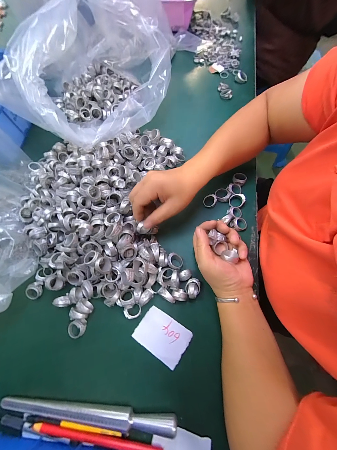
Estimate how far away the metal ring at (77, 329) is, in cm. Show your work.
Opposite edges: (76, 319), (76, 338)
Actual span ≈ 3.0 cm
Span in the image = 338 − 319 = 19 px
Focal length ≈ 180 px
Depth = focal length × actual span ÷ span in the image = 180 × 3.0 ÷ 19 = 28.4 cm
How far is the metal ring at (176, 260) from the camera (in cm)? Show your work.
Opposite edges: (174, 253), (174, 269)
Actual span ≈ 2.9 cm
Span in the image = 269 − 253 = 16 px
Depth = focal length × actual span ÷ span in the image = 180 × 2.9 ÷ 16 = 32.6 cm
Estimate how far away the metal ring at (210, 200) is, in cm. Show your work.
Opposite edges: (202, 201), (217, 201)
Actual span ≈ 2.7 cm
Span in the image = 217 − 202 = 15 px
Depth = focal length × actual span ÷ span in the image = 180 × 2.7 ÷ 15 = 32.4 cm
